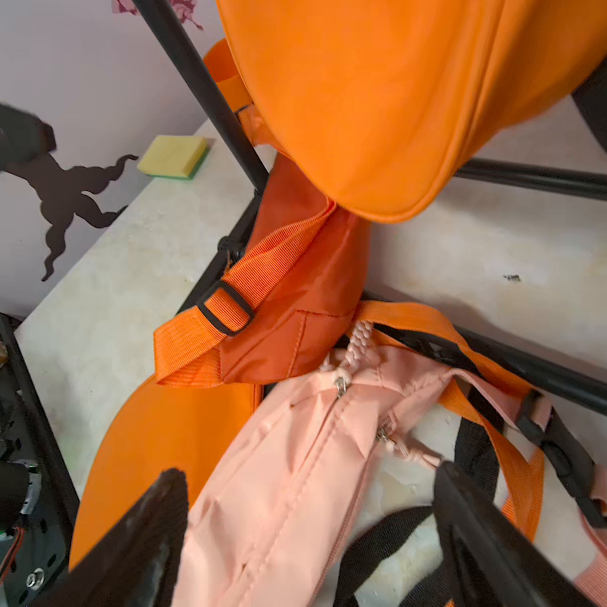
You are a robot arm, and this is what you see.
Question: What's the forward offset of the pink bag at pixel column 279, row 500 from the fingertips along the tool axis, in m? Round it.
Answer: approx. 0.07 meters

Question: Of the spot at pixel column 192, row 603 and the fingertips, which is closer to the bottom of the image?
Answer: the spot at pixel column 192, row 603

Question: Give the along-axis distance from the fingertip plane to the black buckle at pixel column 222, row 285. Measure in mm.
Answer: approx. 186 millimeters

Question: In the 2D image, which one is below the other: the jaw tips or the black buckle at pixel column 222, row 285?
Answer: the jaw tips

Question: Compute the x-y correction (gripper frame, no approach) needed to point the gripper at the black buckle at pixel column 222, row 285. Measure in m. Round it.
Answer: left by 0.07 meters and down by 0.03 meters

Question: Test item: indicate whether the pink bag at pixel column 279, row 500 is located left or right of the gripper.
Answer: left

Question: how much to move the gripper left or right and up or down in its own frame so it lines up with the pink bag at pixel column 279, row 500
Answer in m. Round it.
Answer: left by 0.02 meters and down by 0.12 meters

